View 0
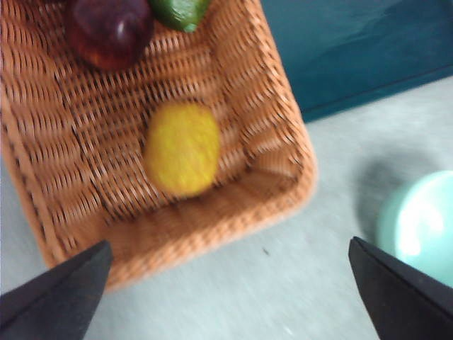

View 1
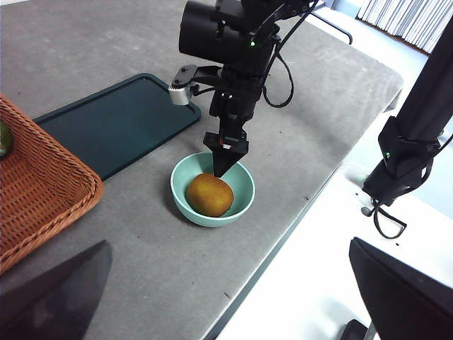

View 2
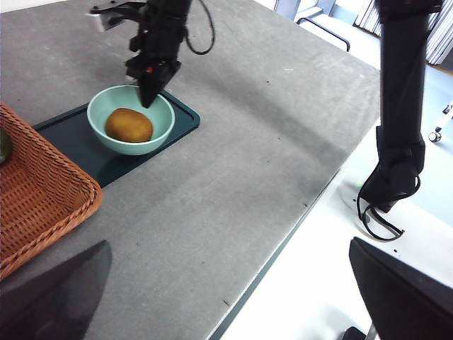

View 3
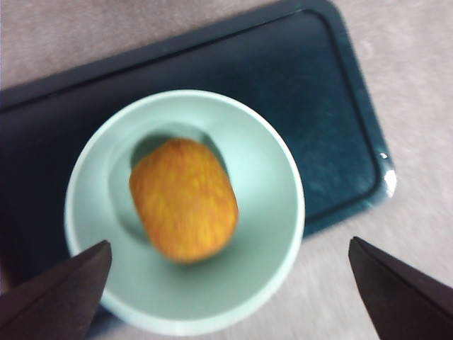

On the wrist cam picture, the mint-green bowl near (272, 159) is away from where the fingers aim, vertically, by 1.0 centimetres up.
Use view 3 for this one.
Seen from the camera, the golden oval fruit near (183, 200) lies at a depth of 17.6 centimetres.
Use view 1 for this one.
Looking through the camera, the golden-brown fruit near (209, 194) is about 46.1 centimetres away.
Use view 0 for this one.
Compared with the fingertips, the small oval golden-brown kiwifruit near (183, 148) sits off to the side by 3.6 centimetres left.
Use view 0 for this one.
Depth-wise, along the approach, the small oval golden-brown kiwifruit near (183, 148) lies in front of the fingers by 11.6 centimetres.
